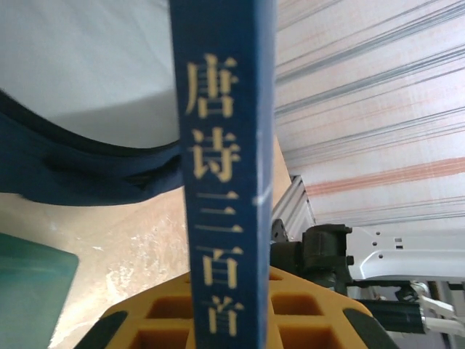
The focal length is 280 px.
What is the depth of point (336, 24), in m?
0.598
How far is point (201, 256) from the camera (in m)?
0.049
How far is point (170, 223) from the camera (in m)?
0.335
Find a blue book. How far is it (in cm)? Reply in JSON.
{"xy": [223, 38], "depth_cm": 4.1}
